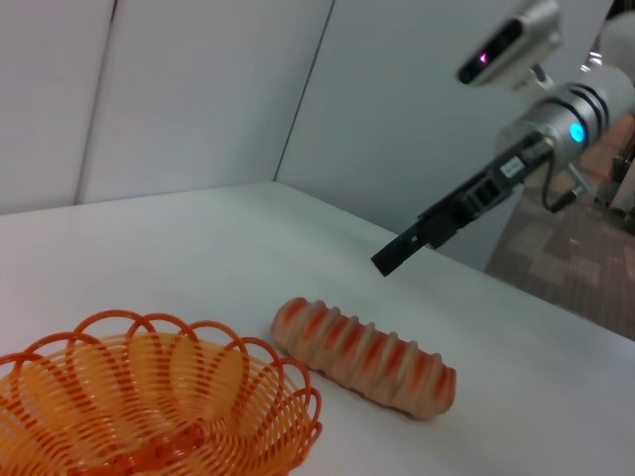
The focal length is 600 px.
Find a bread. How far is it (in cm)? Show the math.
Pixel: (384, 367)
Opposite edges: (275, 319), (453, 397)
Apparent size = sqrt((453 - 275)^2 + (397 - 319)^2) = 194 px
Actual size: about 13.7 cm
Distance from the camera = focal length * actual size / apparent size = 600 * 13.7 / 194 = 42.4 cm
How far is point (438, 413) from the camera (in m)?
0.420
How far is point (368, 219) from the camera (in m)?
0.907
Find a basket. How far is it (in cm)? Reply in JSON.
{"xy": [151, 402], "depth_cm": 33.1}
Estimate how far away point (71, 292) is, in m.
0.439
